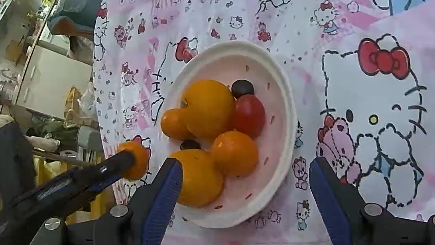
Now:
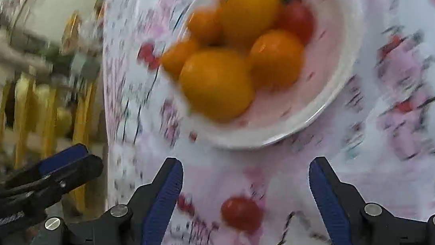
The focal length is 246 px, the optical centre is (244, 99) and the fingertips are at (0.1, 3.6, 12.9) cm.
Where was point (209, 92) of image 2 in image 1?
[187, 187]
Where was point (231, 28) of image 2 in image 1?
[195, 128]
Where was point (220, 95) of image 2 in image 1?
[195, 188]
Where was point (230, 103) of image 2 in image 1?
[203, 195]
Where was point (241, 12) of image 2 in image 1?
[200, 115]
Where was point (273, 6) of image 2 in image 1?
[227, 101]
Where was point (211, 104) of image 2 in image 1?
[188, 198]
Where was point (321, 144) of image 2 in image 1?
[279, 219]
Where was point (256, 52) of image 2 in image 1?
[215, 150]
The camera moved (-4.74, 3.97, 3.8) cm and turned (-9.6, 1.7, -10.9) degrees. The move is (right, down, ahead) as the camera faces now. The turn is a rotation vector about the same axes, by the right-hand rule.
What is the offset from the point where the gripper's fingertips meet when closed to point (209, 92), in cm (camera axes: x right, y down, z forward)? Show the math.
Match in image 1: (187, 187)
Lens distortion: too large to triangulate
Estimated depth ≈ 18.2 cm
Right of the camera = (x − centre x) × depth ÷ focal length = (209 − 244) × 18.2 ÷ 246 = -2.6 cm
Down from the camera = (y − centre y) × depth ÷ focal length = (92 − 99) × 18.2 ÷ 246 = -0.5 cm
From the fingertips = (right, down, depth) − fingertips = (-2.6, -0.5, 18.2) − (0.1, 3.6, 12.9) = (-2.7, -4.1, 5.3) cm
Between the fingers? no
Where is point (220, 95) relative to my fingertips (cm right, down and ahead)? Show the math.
Match in image 1: (195, 188)
Lens distortion: too large to triangulate
Estimated depth ≈ 18.4 cm
Right of the camera = (x − centre x) × depth ÷ focal length = (220 − 244) × 18.4 ÷ 246 = -1.8 cm
Down from the camera = (y − centre y) × depth ÷ focal length = (95 − 99) × 18.4 ÷ 246 = -0.3 cm
From the fingertips = (right, down, depth) − fingertips = (-1.8, -0.3, 18.4) − (0.1, 3.6, 12.9) = (-1.9, -3.9, 5.5) cm
Between the fingers? no
